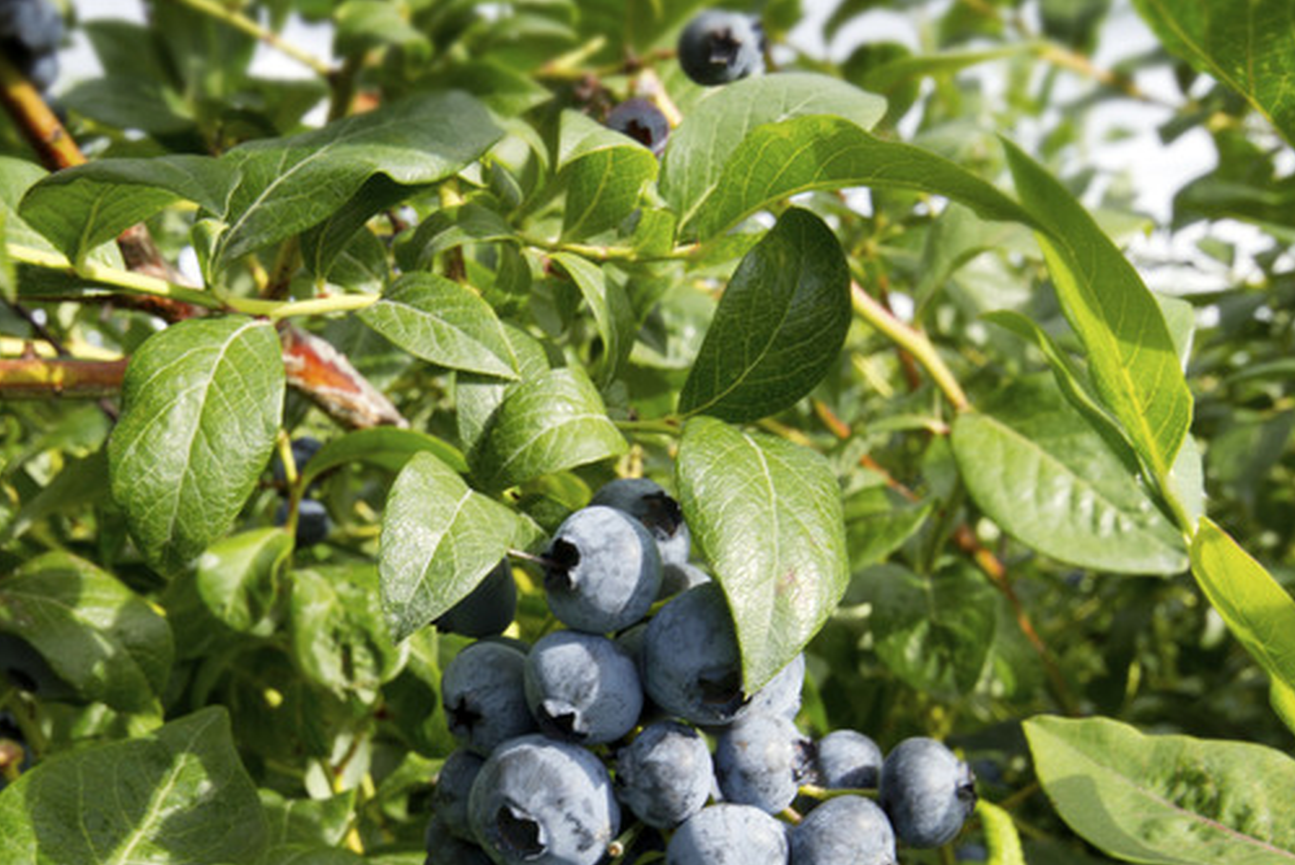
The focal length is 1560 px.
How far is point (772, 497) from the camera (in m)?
0.17
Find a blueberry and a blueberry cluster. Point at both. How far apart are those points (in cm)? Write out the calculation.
Blueberry: at (543, 809), depth ~ 17.0 cm
Blueberry cluster: at (652, 770), depth ~ 17.5 cm
Offset in the image plane ~ 1.3 cm
Depth offset = 17.5 - 17.0 = 0.5 cm
Total distance = sqrt(offset in the image plane**2 + depth offset**2) = sqrt(1.3**2 + 0.5**2) = 1.4 cm
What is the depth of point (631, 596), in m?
0.17
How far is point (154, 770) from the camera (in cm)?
19.2
